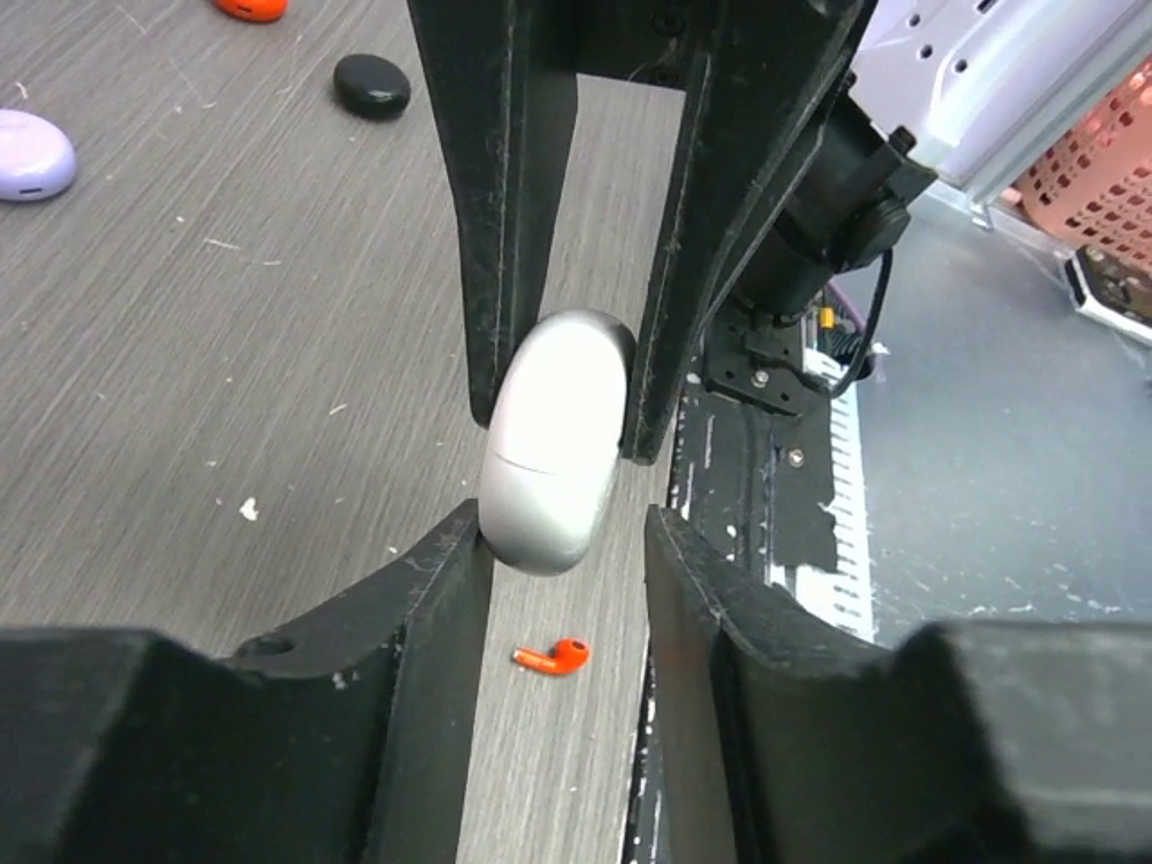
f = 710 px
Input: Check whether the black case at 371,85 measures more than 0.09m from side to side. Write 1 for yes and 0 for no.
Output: 0
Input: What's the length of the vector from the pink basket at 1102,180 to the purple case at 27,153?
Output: 0.849m
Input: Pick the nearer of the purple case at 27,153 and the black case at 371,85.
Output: the purple case
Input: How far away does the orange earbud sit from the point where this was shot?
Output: 0.315m
